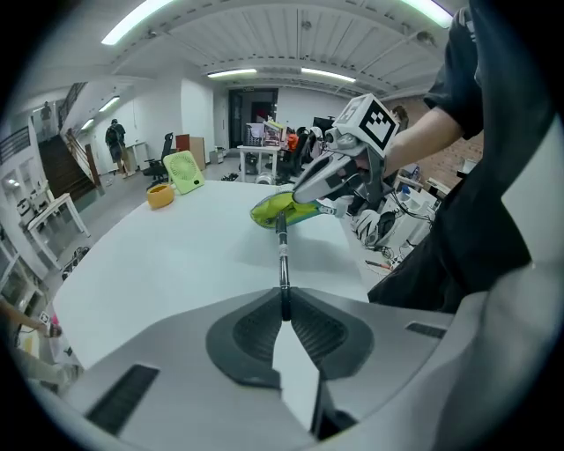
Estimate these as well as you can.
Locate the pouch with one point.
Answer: (280, 207)
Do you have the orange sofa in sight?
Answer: no
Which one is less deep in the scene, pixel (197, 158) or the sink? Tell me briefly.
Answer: I can't spot any sink.
